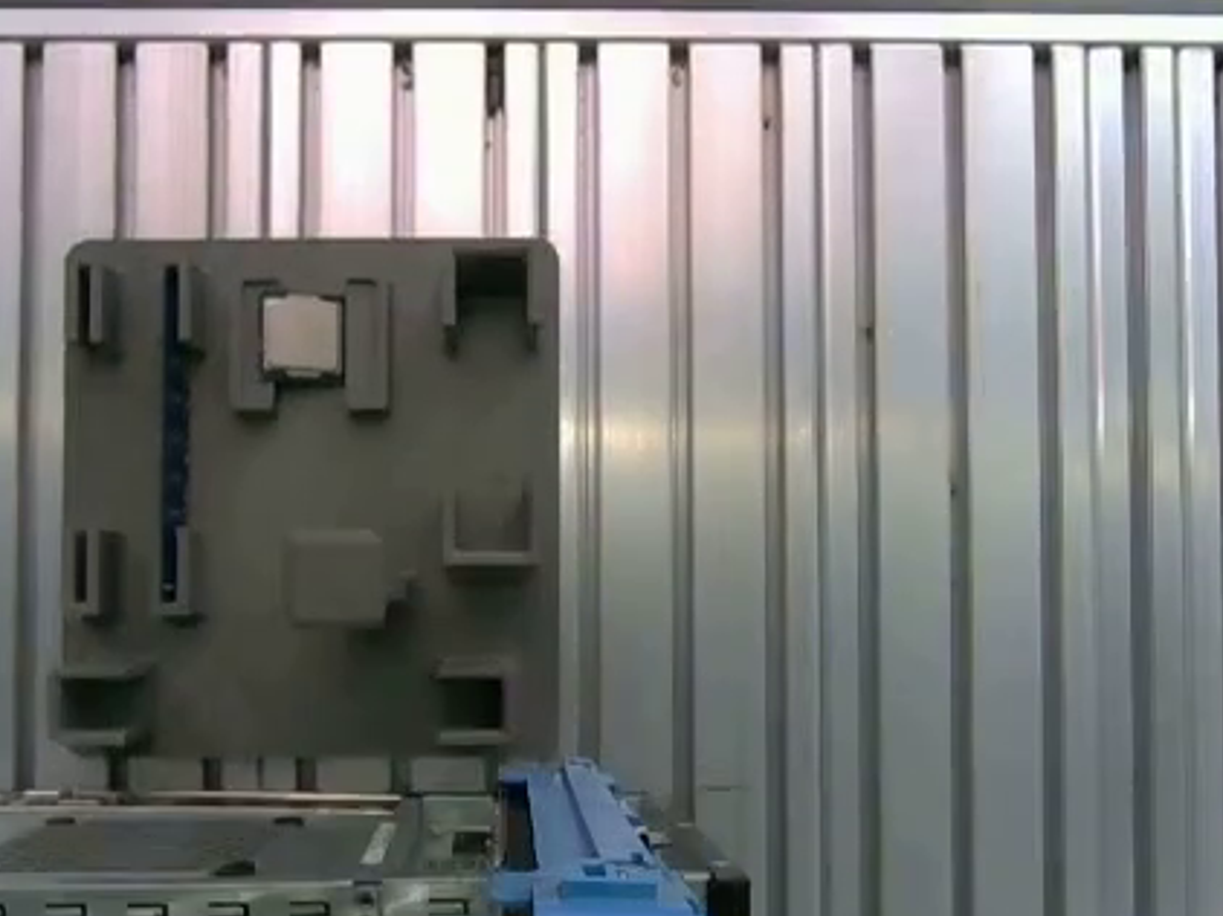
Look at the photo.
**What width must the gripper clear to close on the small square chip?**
1.3 inches

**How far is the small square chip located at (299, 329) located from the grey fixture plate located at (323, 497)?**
2.7 inches

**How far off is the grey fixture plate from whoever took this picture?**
18.9 inches

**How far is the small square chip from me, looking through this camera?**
18.7 inches

